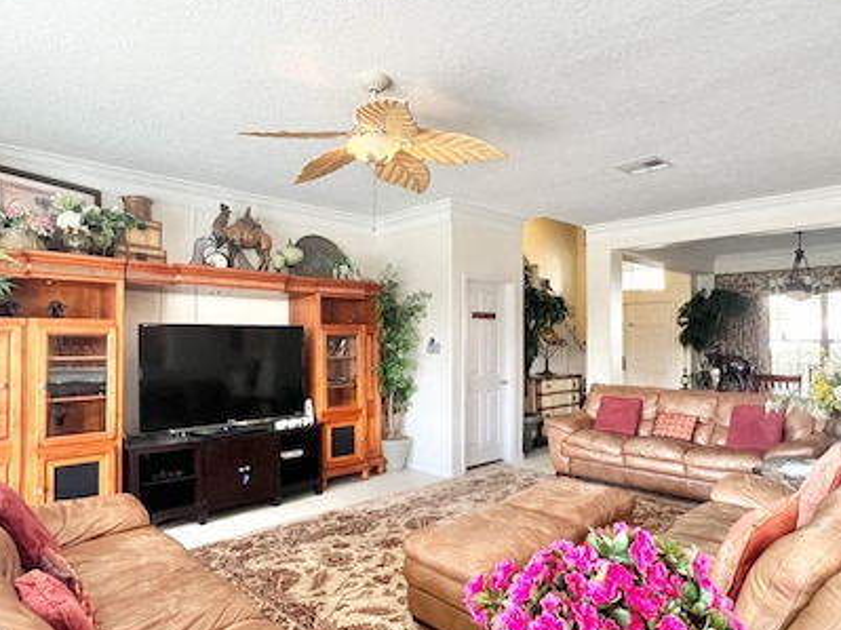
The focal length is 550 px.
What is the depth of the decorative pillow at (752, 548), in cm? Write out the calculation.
Edge pixels: (792, 496), (716, 584)
True size ≈ 34.1 cm
Size in pixels = √((792 − 716)² + (584 − 496)²) = 116 px
Depth = focal length × true size ÷ size in pixels = 550 × 34.1 ÷ 116 = 161.7 cm
